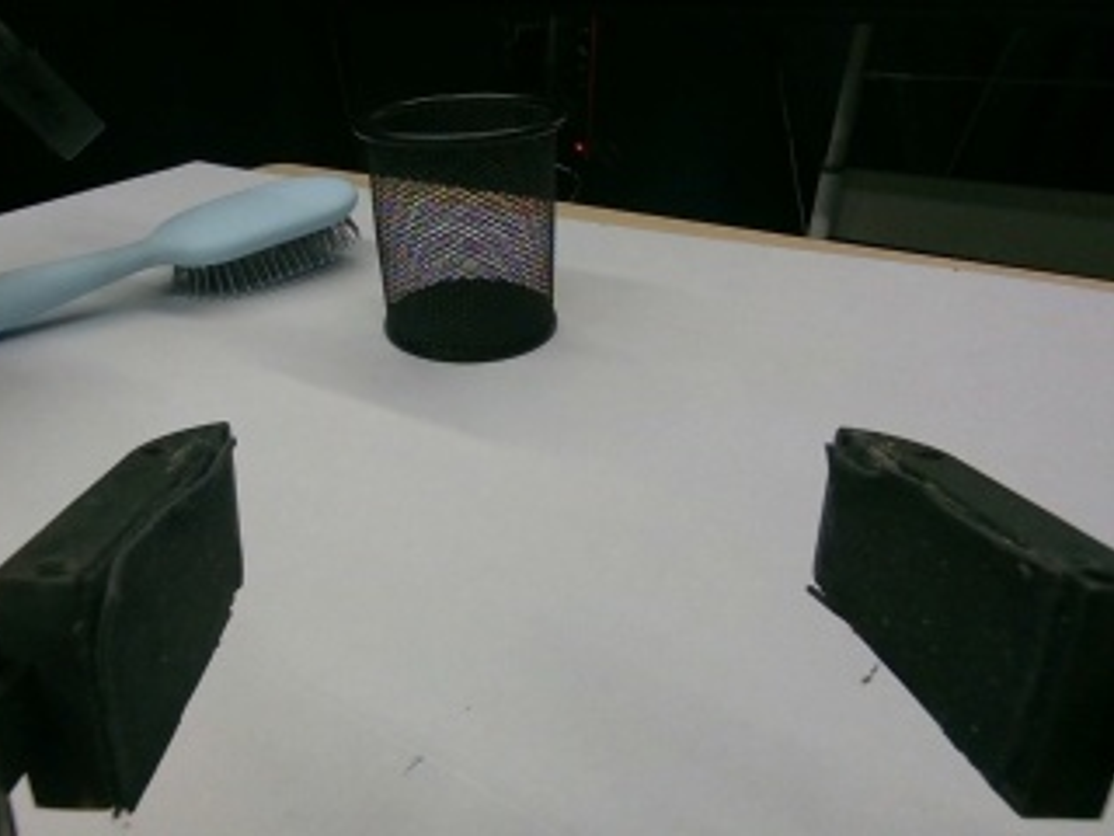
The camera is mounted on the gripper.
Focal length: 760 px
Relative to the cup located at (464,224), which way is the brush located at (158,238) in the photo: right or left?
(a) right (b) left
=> b
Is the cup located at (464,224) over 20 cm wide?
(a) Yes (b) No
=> b
